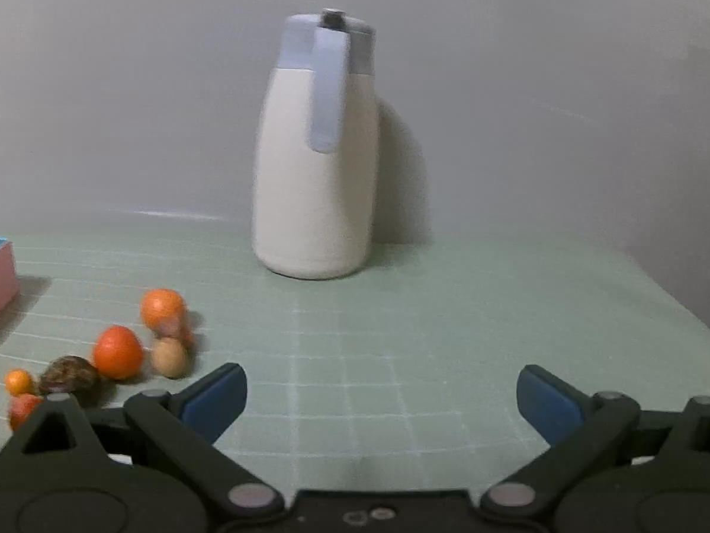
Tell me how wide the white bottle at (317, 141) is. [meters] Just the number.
0.121
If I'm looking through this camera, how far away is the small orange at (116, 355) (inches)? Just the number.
9.7
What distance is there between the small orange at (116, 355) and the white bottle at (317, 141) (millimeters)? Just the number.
224
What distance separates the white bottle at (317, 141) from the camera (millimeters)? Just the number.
342
